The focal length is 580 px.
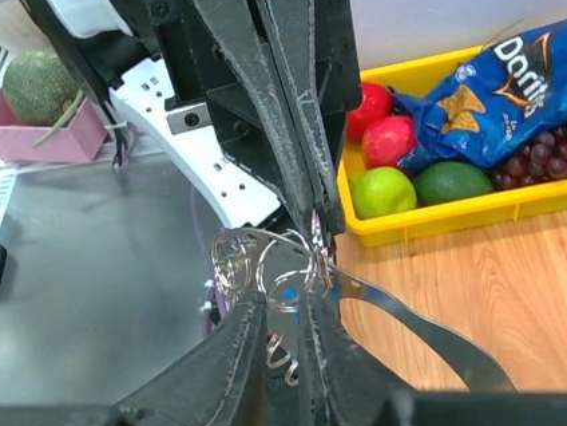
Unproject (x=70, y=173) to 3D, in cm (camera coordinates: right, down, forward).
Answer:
(-31.4, -5.8, 84.5)

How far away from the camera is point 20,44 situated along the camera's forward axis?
35.59 inches

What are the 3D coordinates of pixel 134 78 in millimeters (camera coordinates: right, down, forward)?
(-139, -125, 540)

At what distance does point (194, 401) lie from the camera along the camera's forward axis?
0.255 feet

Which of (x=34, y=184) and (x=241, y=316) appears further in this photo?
(x=34, y=184)

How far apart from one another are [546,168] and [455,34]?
0.242 m

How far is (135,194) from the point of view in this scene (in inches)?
31.27

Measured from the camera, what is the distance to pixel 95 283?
2.351ft

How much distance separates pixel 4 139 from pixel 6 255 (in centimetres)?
18.2

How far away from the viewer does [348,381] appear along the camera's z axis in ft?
0.280

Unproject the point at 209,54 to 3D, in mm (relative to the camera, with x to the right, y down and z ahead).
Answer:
(-26, -56, 206)

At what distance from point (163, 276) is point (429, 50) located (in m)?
0.456

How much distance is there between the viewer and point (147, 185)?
799mm

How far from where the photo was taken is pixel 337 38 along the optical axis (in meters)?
0.215

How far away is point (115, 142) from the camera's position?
33.15 inches

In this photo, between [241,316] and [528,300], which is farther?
[528,300]

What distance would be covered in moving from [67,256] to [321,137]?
66.0 cm

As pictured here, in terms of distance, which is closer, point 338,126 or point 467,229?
point 338,126

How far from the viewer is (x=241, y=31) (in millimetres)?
174

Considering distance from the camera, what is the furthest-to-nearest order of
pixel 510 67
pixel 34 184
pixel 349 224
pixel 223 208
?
pixel 34 184 → pixel 510 67 → pixel 349 224 → pixel 223 208

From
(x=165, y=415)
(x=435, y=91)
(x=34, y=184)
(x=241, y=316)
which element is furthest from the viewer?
(x=34, y=184)

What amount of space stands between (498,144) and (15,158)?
0.686 m

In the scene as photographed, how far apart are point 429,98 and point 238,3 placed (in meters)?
0.585
